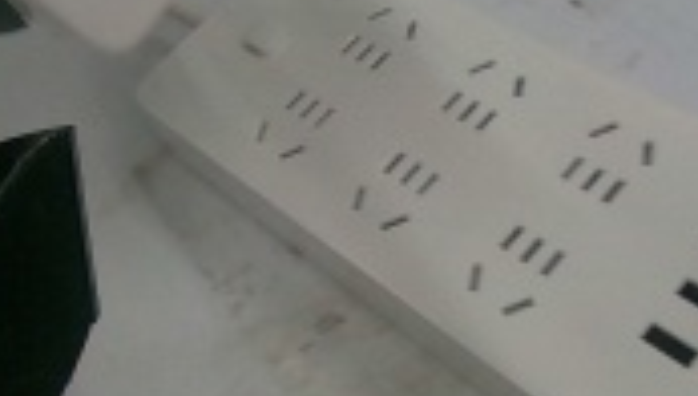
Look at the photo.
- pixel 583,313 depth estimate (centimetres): 21
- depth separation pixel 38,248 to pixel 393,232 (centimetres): 14
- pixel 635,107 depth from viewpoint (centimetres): 24
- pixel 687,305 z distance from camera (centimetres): 20
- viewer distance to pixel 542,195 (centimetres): 23
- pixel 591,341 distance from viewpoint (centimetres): 20
